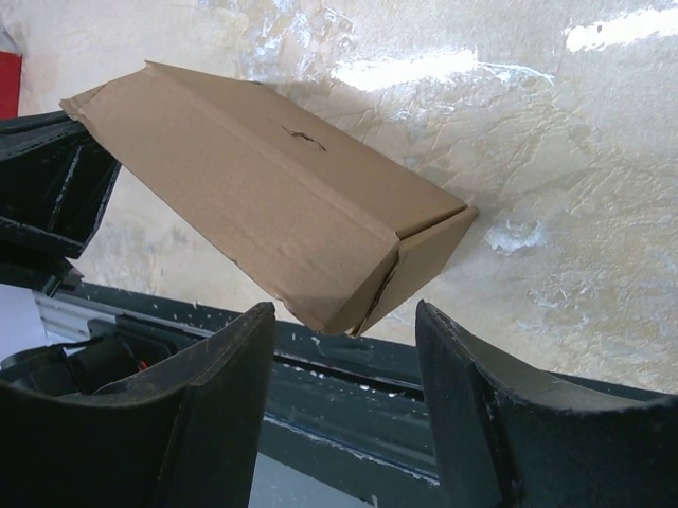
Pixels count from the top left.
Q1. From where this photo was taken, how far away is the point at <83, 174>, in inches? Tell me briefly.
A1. It's 8.7 inches away.

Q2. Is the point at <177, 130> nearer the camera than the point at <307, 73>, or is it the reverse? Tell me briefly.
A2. The closer one is the point at <177, 130>.

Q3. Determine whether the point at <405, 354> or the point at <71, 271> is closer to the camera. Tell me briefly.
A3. The point at <71, 271> is closer.

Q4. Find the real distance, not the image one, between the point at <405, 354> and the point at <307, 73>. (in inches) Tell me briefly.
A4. About 7.9 inches.

